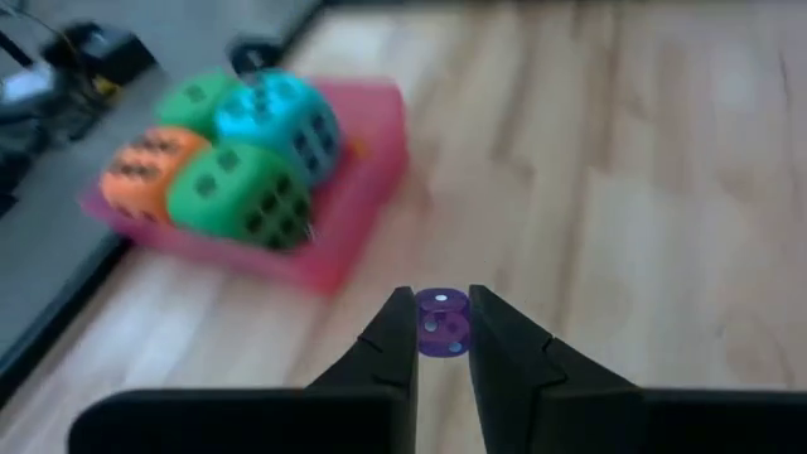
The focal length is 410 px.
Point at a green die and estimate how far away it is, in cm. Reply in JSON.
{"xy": [240, 199], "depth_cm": 29.3}
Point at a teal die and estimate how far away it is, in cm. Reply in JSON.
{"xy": [275, 115], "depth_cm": 33.8}
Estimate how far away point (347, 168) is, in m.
0.397
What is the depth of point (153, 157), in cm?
34.3
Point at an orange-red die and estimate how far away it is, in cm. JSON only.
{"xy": [146, 164], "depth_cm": 33.7}
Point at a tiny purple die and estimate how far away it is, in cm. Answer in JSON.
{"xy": [444, 308], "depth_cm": 10.5}
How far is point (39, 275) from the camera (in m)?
1.780
